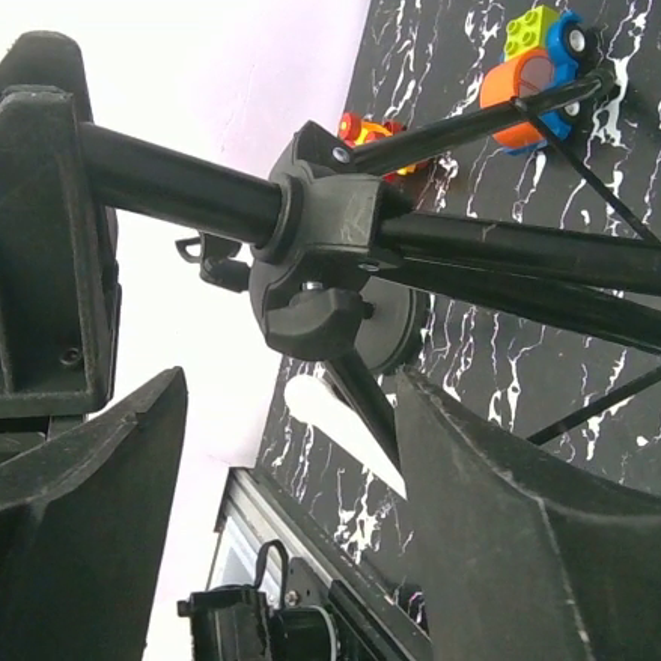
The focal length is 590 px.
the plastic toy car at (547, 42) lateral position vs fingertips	Right 7.0 inches
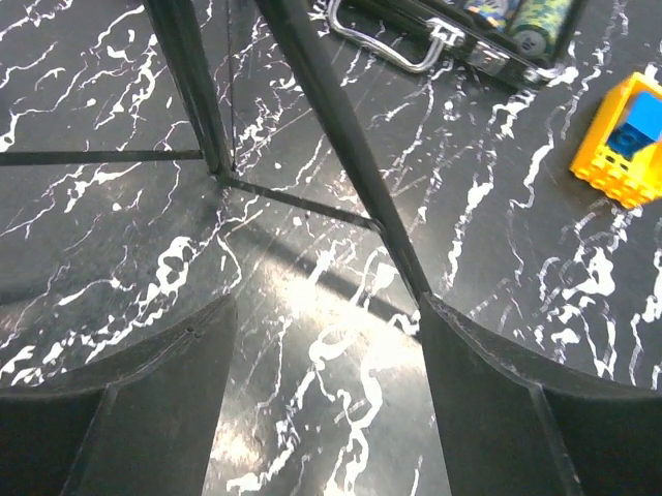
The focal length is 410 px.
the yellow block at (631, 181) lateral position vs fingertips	Right 9.8 inches
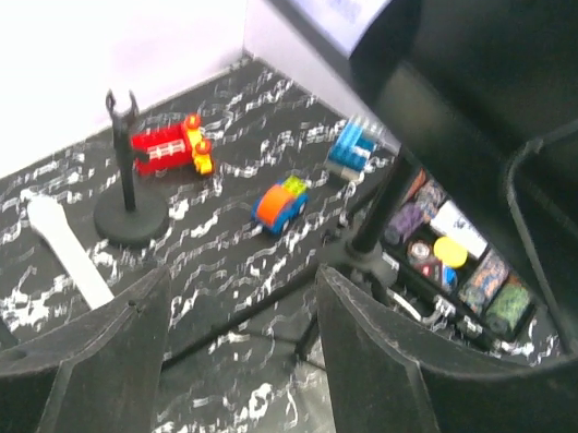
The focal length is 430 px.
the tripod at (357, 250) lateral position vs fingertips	Right 3.6 inches
